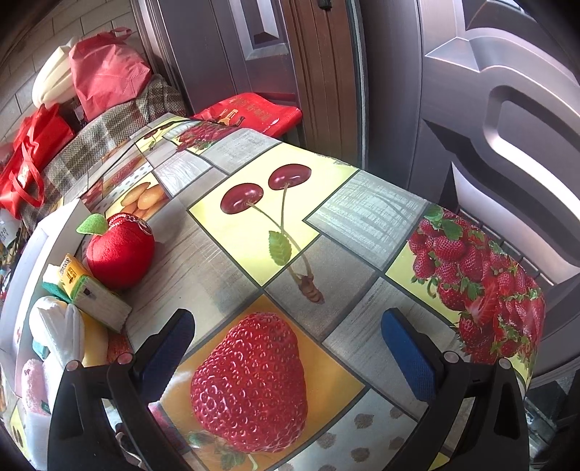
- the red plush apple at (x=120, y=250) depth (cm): 13.3
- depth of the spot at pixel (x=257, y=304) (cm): 13.1
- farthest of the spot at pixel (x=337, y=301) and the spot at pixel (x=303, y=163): spot at pixel (x=303, y=163)
